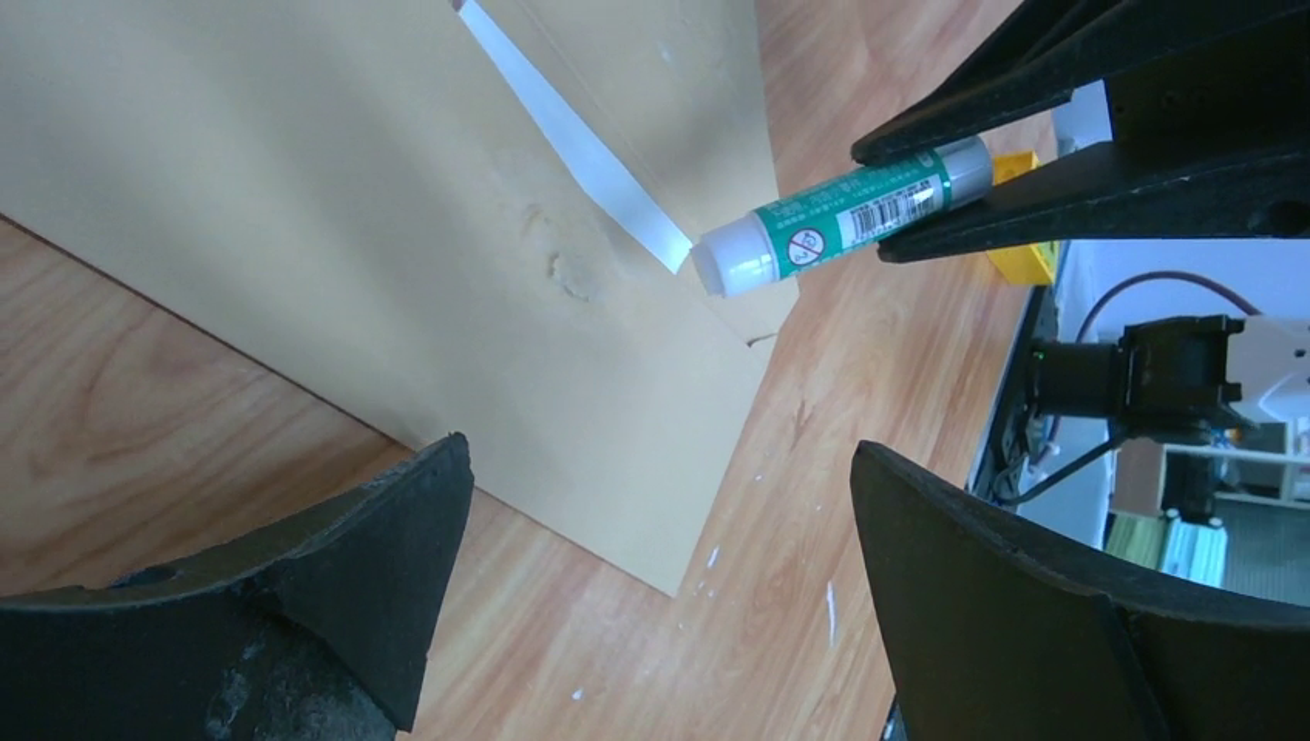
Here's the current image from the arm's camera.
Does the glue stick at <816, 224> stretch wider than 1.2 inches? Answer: no
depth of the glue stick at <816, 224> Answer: 16.1 centimetres
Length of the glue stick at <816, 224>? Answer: 7.7 centimetres
